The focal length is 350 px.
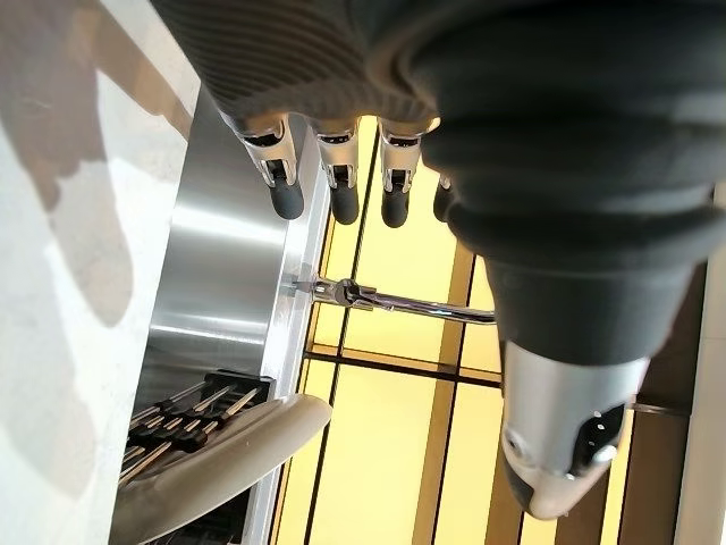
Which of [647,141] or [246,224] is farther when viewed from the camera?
[246,224]

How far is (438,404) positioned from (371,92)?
749 millimetres

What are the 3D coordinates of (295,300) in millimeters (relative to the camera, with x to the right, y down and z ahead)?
(-117, 11, 547)

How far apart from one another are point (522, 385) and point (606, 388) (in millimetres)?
14

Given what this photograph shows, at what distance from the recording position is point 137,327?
0.431 ft

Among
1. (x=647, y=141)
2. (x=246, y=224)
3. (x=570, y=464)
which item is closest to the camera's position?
(x=647, y=141)

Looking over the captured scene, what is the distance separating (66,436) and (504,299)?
0.443 feet

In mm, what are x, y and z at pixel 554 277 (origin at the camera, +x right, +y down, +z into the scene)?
(29, -3, 57)

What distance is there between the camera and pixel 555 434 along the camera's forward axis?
7.0 centimetres

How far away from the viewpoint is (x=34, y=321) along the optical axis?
0.092m

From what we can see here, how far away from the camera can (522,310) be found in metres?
0.064

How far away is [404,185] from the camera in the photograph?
170 millimetres

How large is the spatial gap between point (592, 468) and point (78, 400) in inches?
5.58

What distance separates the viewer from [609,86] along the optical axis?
0.144 feet

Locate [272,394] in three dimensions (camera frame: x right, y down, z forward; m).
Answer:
(-0.146, 0.150, 0.527)

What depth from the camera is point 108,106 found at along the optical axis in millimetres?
100

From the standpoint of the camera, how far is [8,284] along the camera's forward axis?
0.084 meters

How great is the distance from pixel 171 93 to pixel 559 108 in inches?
5.15

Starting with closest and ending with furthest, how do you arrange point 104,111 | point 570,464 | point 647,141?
point 647,141
point 570,464
point 104,111

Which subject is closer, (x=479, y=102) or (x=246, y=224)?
(x=479, y=102)

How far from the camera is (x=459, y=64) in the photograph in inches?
2.00

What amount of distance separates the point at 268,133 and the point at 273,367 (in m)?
0.466

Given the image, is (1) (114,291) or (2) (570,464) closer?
(2) (570,464)
